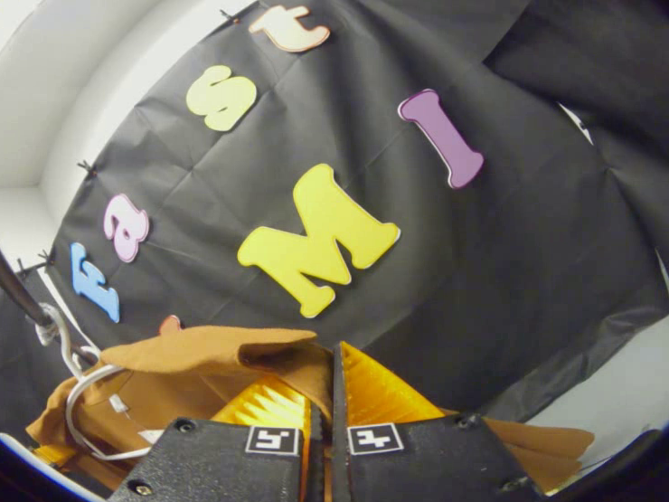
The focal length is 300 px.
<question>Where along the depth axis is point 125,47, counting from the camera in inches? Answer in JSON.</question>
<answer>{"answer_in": 34.9}</answer>
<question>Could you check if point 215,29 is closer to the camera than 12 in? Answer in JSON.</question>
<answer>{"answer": false}</answer>
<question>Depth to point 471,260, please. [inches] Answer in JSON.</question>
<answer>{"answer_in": 27.9}</answer>
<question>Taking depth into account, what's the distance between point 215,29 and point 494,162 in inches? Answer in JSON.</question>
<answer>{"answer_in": 40.3}</answer>
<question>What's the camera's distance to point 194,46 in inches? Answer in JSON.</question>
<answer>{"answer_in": 25.7}</answer>
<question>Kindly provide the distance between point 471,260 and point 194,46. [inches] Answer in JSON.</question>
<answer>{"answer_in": 45.7}</answer>
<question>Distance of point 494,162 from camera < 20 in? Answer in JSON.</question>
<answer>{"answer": false}</answer>
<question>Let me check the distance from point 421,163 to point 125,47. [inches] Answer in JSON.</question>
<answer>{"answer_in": 69.1}</answer>
